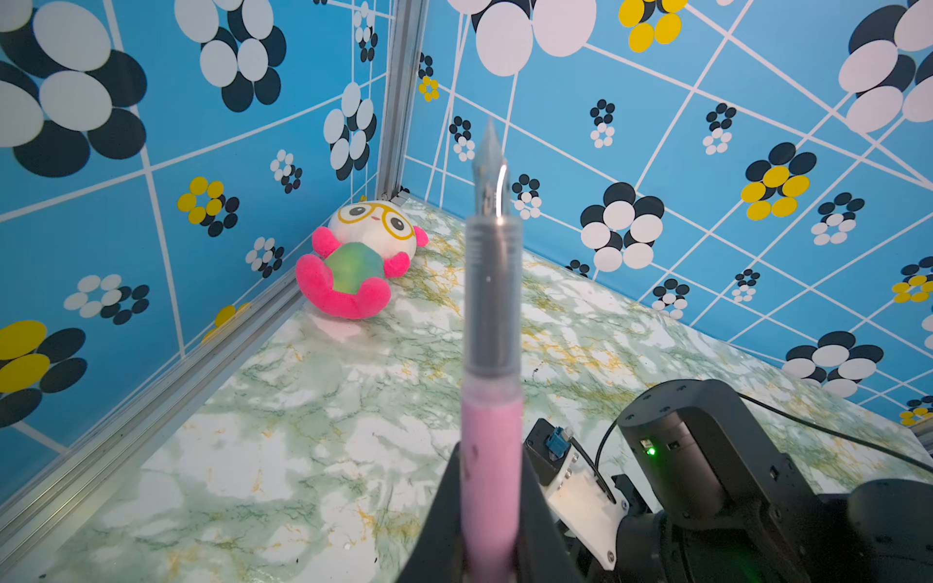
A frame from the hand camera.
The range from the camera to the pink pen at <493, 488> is 5.8 centimeters.
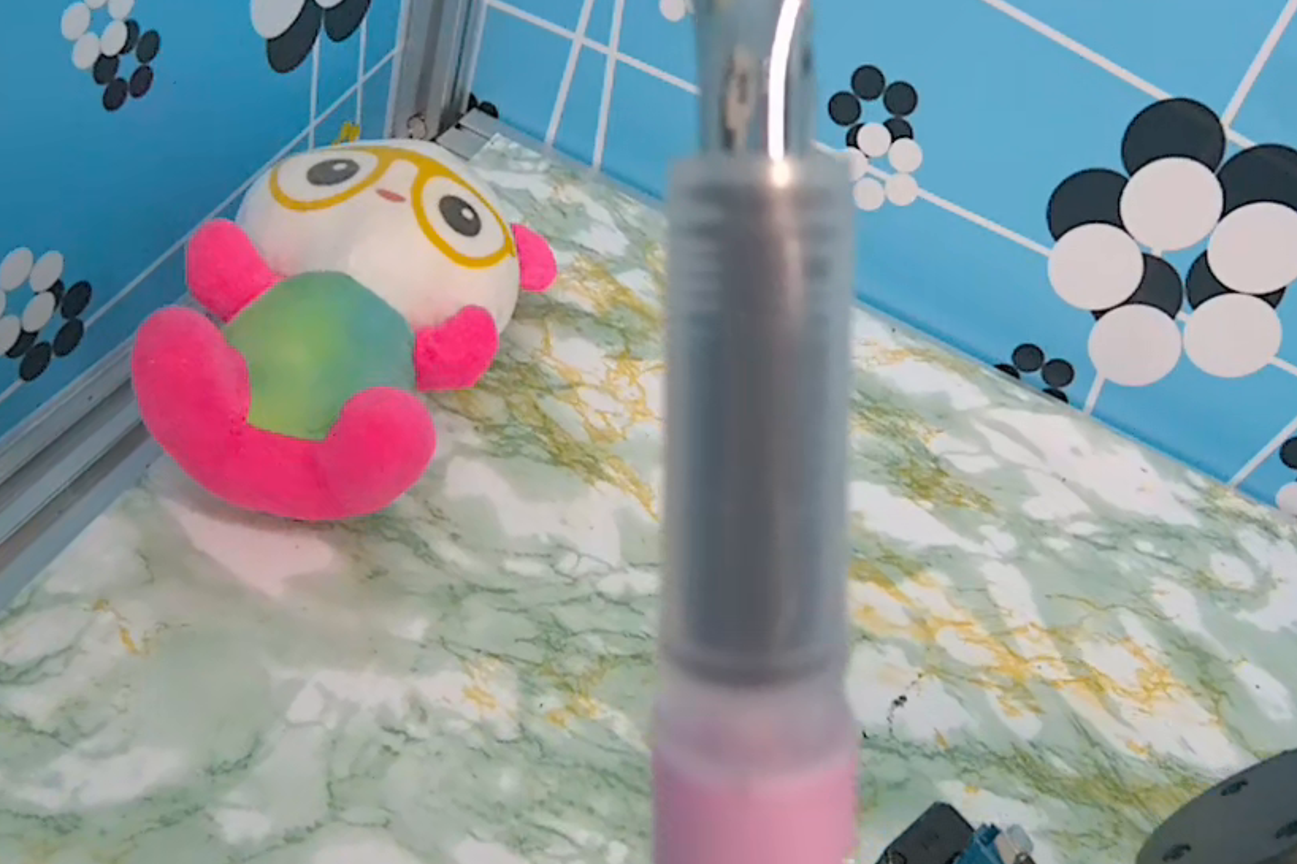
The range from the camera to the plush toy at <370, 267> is 44.0 centimeters.
